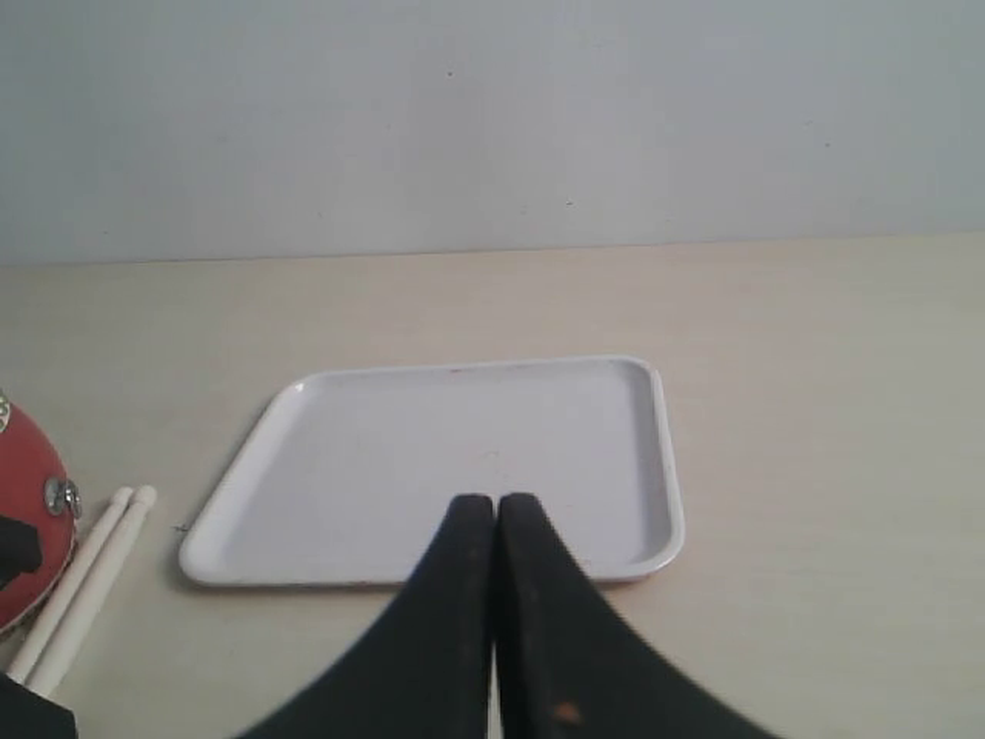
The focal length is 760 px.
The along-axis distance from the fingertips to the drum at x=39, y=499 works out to 24cm.
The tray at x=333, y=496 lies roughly 33cm from the fingertips.
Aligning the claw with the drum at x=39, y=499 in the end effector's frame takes 23cm left and 14cm down.
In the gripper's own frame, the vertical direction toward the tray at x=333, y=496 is down.
